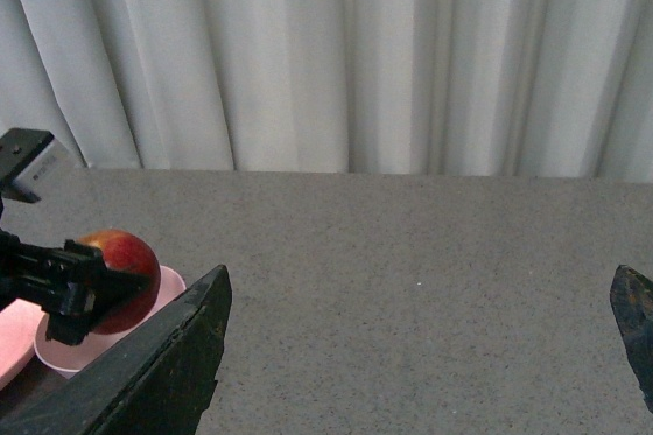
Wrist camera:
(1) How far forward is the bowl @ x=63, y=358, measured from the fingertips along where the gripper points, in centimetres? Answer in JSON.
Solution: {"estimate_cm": 18.5}
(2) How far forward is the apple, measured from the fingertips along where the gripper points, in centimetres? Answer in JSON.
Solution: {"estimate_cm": 19.8}
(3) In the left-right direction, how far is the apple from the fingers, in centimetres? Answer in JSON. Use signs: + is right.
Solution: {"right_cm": -19.8}
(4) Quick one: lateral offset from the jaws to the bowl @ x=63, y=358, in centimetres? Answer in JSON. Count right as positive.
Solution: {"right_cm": -27.5}
